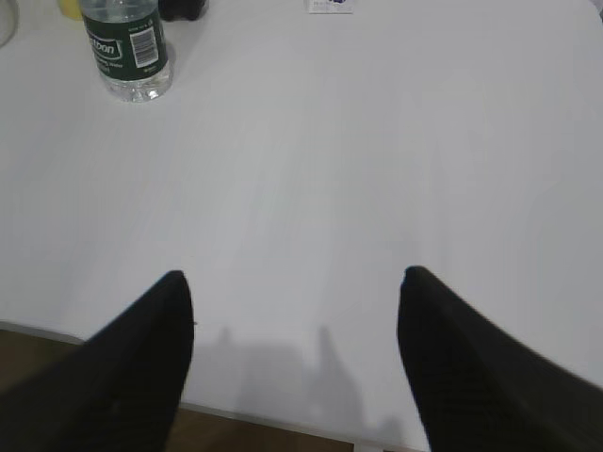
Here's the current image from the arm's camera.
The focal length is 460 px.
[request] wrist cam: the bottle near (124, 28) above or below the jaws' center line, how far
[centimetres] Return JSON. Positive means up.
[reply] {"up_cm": 5.2}
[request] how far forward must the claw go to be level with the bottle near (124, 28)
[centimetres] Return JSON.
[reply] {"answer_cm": 26.7}
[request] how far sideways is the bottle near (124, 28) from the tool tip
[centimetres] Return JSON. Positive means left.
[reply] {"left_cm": 12.2}
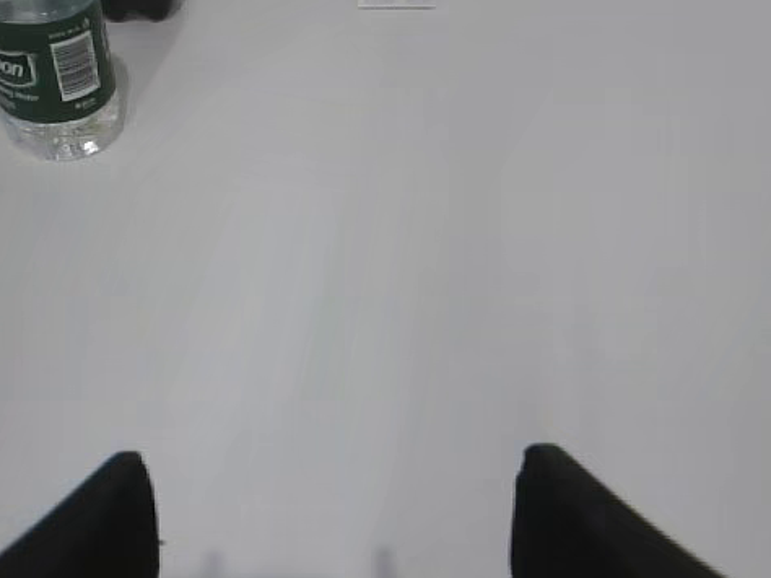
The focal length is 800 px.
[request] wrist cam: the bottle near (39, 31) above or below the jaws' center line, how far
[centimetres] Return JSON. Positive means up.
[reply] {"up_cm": 5.3}
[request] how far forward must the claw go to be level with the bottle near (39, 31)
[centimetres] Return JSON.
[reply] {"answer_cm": 26.8}
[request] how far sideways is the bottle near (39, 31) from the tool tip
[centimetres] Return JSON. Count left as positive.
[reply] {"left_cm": 12.2}
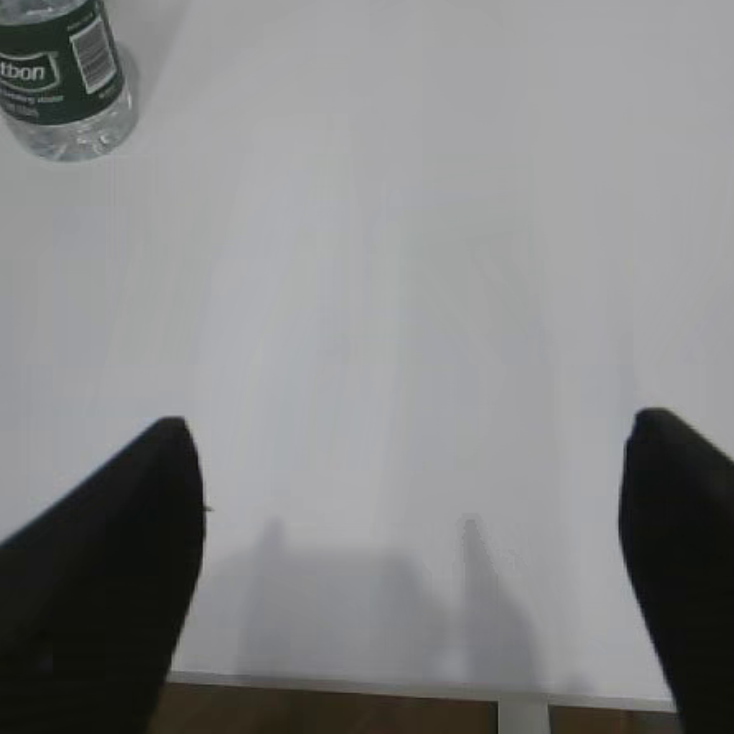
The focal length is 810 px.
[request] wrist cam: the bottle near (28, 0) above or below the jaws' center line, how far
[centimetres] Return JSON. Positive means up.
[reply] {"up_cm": 5.0}
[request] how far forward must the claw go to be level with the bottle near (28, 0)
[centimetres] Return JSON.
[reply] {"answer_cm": 25.5}
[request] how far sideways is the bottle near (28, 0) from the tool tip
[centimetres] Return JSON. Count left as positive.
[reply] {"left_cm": 15.2}
